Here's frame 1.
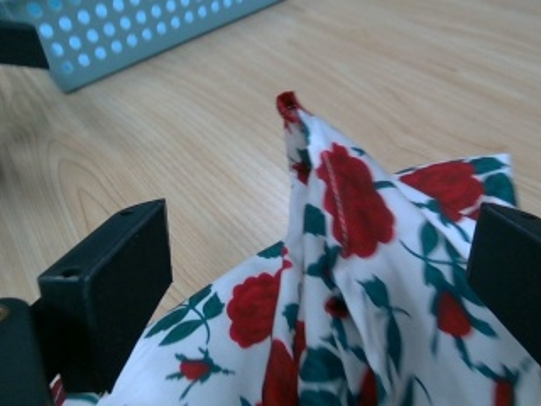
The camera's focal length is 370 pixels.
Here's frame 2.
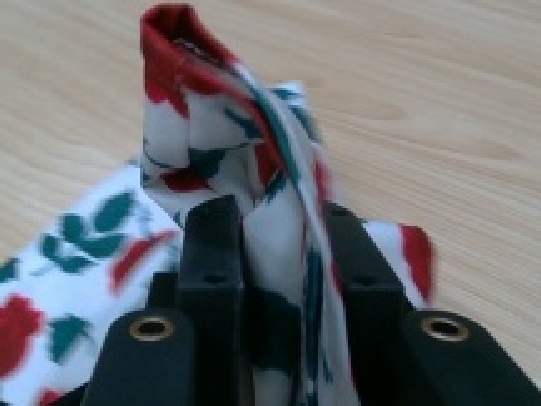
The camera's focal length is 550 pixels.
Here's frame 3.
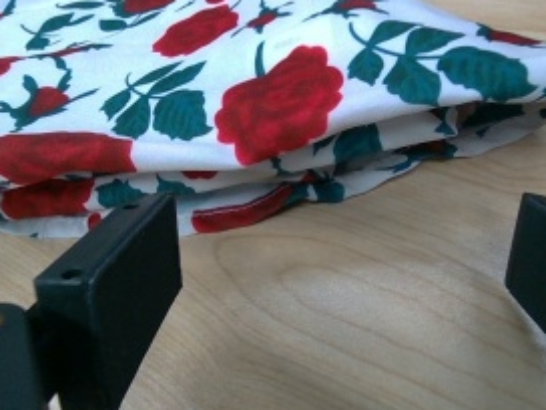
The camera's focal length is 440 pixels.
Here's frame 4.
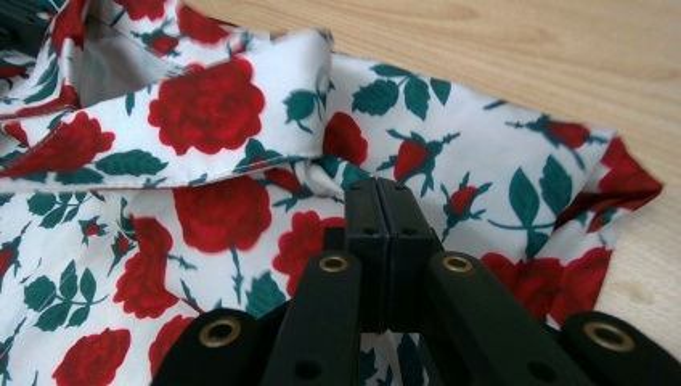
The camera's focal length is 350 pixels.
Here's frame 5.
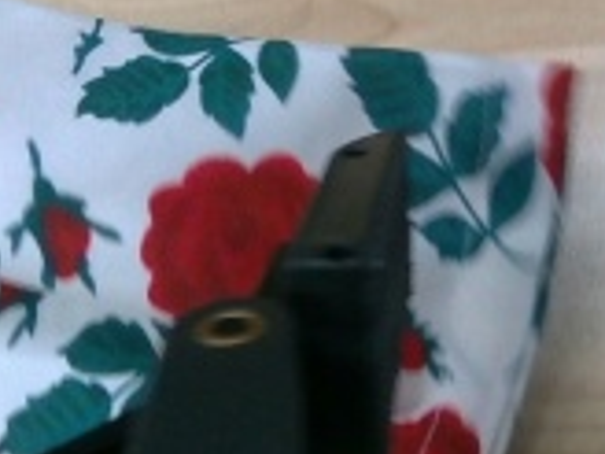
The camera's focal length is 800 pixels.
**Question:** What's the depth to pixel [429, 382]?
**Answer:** About 150 mm

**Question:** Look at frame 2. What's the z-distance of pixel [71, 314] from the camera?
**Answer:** About 157 mm

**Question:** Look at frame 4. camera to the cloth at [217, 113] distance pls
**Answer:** About 111 mm

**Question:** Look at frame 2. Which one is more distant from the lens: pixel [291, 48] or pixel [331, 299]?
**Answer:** Pixel [291, 48]

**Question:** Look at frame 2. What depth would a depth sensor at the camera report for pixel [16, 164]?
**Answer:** About 226 mm

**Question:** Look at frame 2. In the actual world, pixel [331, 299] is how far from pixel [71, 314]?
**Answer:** About 107 mm

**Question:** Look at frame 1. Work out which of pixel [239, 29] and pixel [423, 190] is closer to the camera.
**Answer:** Pixel [423, 190]

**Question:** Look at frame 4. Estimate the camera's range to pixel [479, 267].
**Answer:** About 70 mm

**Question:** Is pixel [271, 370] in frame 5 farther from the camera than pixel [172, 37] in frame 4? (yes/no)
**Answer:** No

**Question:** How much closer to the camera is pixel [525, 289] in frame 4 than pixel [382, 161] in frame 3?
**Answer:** 34 mm

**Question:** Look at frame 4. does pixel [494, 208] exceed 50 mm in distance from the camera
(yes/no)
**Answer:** Yes

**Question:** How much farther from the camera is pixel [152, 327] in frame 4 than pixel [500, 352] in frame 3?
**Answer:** 25 mm

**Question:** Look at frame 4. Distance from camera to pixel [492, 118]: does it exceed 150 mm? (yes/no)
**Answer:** No

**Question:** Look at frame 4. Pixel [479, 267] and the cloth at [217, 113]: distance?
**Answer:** About 88 mm

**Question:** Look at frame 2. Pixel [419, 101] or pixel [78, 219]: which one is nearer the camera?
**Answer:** Pixel [78, 219]

